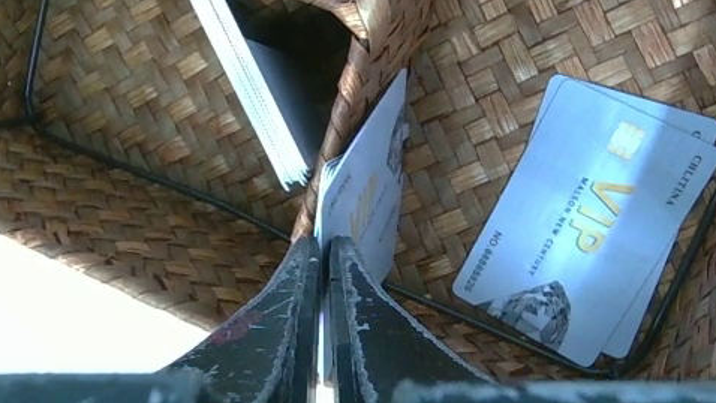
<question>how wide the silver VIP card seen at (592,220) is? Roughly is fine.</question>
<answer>It's about 6 centimeters across.</answer>
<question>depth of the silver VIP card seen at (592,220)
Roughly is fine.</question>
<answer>About 22 centimeters from the camera.</answer>
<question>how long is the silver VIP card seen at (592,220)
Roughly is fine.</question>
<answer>Probably 9 centimeters.</answer>
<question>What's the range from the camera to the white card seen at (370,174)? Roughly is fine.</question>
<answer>About 18 centimeters from the camera.</answer>
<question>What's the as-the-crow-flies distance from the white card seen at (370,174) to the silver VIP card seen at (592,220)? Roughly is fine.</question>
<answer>Best guess: 9 centimeters.</answer>
